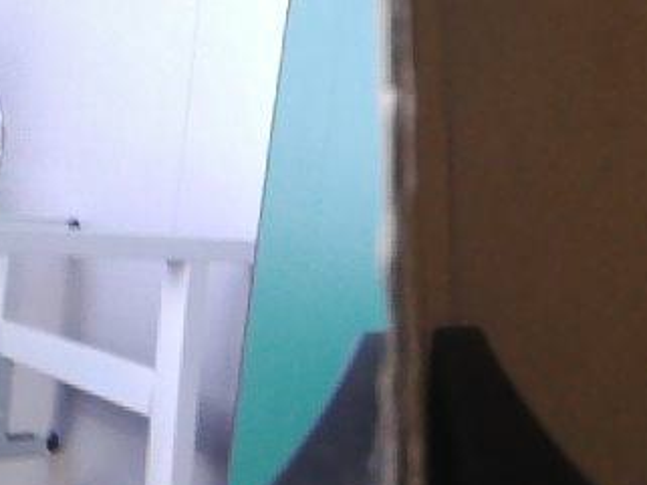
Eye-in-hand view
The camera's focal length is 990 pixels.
Okay, pixel (134, 117) versus pixel (39, 65): which one's closer to the camera? Reply in plain English.
Answer: Between pixel (134, 117) and pixel (39, 65), the one more in the foreground is pixel (134, 117).
Please estimate how far pixel (184, 174) lies from pixel (105, 318). Reply in plain English.
Answer: Pixel (184, 174) and pixel (105, 318) sit about 0.39 metres from each other.
Which is further into the scene, pixel (65, 180) or pixel (210, 45)? Reply in plain English.
Answer: Of the pair pixel (65, 180) and pixel (210, 45), the one farther out is pixel (65, 180).
how far away is pixel (105, 318) from the camera in this shot
Reply in plain English.
Answer: In this image, the depth of pixel (105, 318) is roughly 2.22 metres.
Has pixel (87, 51) got more than 1.8 metres of space between it and the camera?
Answer: Yep.
Say the depth of pixel (184, 174). Reply in plain English.
Answer: From where the picture was taken, pixel (184, 174) is about 2.03 metres away.
